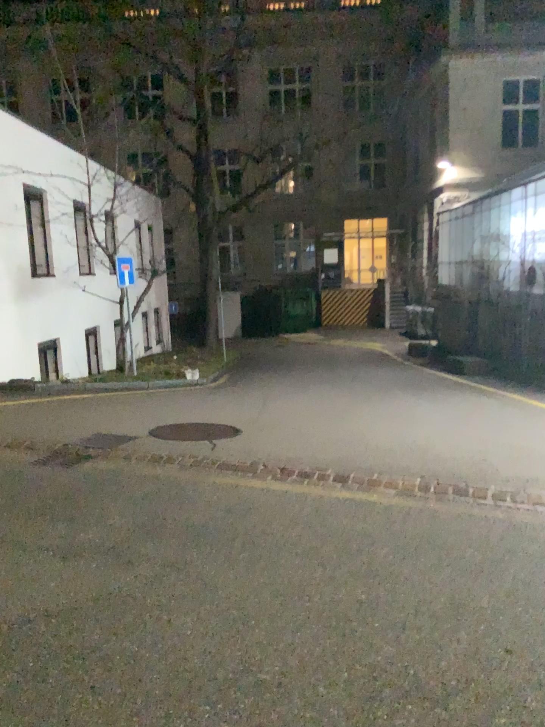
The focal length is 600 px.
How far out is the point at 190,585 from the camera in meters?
3.16

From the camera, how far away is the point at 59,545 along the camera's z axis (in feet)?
11.8

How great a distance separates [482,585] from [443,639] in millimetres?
591

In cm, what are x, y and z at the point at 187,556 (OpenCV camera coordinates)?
(-49, 117, 348)

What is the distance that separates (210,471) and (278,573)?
5.86 feet

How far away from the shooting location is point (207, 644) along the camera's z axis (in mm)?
2650

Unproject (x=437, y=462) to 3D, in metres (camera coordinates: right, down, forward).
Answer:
(1.38, 0.89, 4.99)

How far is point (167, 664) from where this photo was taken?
2520 mm

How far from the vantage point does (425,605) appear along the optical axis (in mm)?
2977

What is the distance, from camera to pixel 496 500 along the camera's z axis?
429cm

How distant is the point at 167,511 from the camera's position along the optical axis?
13.6 feet

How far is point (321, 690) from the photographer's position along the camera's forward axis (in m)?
2.39

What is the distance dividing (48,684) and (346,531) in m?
2.01

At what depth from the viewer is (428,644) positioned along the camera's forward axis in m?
2.66

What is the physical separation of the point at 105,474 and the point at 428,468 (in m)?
2.63

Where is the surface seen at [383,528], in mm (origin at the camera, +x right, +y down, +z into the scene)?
(726, 1120, 3893)
